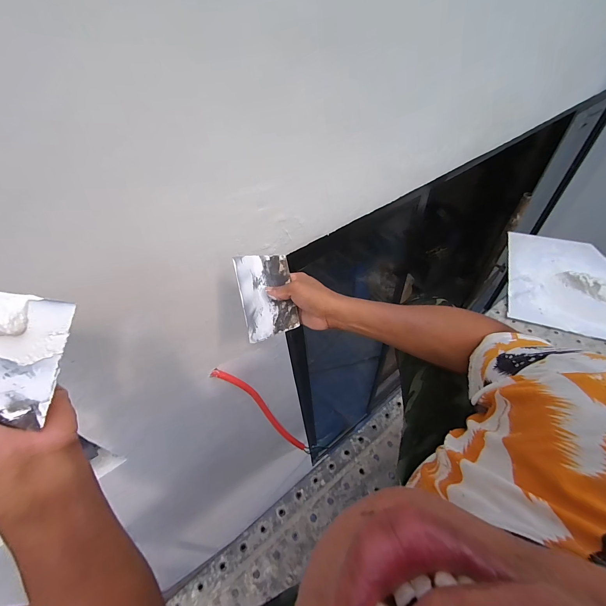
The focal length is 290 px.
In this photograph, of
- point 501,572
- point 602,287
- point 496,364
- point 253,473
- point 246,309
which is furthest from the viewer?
point 253,473

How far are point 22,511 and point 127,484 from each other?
0.86 meters

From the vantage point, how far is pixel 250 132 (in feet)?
1.88

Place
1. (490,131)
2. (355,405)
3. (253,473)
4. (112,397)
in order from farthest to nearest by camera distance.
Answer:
(355,405)
(253,473)
(490,131)
(112,397)

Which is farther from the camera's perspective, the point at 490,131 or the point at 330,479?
the point at 490,131

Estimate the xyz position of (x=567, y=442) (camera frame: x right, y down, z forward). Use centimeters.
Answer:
(15.4, 8.1, 16.7)

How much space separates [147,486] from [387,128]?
129.2 centimetres

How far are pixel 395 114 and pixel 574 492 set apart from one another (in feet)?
2.69

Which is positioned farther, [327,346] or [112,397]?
[327,346]

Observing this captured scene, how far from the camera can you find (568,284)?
107.7 cm

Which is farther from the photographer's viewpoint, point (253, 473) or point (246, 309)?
point (253, 473)

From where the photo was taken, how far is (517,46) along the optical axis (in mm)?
767

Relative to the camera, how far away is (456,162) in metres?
0.94

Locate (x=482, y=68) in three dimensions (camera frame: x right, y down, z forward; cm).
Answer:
(47.0, -61.5, 75.3)

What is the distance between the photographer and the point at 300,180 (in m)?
0.64

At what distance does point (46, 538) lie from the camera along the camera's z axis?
0.20 metres

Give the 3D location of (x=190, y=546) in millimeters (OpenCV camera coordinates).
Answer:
(-441, 960, 1130)

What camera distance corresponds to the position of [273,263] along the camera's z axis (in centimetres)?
46.2

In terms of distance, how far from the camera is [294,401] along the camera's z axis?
1.26 m

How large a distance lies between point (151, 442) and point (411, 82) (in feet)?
3.91

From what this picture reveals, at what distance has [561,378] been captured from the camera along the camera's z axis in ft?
0.65

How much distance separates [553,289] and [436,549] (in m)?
1.35

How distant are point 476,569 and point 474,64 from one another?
1033 mm
